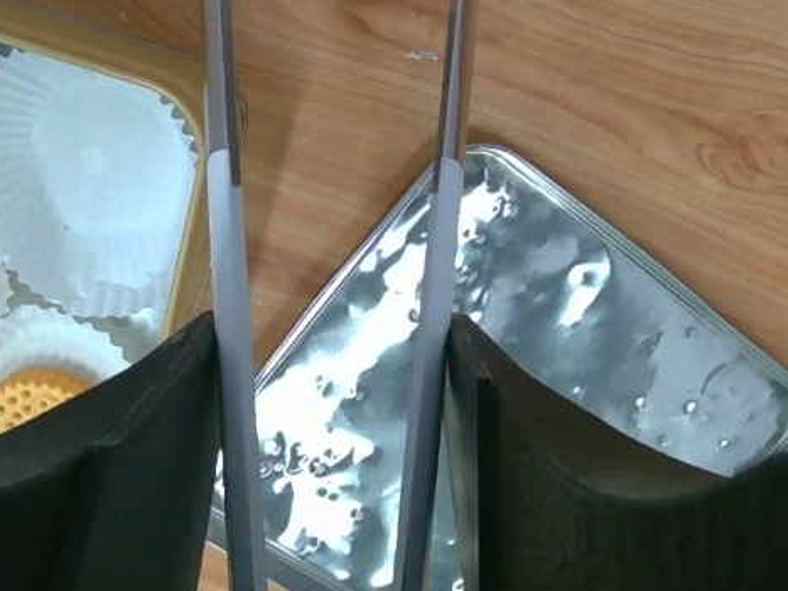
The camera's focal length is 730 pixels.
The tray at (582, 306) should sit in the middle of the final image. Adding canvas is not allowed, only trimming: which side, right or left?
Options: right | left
left

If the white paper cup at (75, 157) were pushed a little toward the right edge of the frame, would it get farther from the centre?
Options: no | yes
no

